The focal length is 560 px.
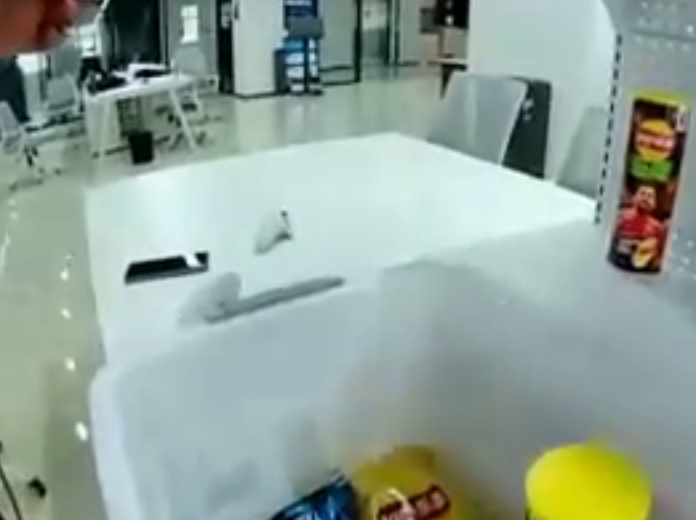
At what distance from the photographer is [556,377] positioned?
0.38 m

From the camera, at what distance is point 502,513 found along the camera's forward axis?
1.363ft

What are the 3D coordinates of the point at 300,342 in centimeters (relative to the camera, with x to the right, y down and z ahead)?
(-3.8, 6.3, 43.2)

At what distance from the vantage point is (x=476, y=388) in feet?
1.46

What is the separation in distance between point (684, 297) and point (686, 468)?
32.2cm

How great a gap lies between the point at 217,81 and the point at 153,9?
139.5cm

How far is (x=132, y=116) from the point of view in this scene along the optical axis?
5595mm

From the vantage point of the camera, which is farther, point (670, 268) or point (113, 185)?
point (113, 185)

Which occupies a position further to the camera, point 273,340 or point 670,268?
point 670,268

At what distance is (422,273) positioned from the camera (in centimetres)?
47.2

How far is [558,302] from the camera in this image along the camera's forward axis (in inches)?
20.95

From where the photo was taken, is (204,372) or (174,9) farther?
(174,9)

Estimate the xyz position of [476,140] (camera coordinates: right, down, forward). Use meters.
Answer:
(0.426, -0.415, 1.856)

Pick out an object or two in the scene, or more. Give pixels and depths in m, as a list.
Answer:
- white shopping basket (204,438): 0.406 m
- white table (337,209): 1.325 m

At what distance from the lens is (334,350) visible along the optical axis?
450 millimetres

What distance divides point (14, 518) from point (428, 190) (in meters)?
1.56

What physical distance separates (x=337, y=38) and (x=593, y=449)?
749.7 cm

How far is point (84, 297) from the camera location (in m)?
2.79
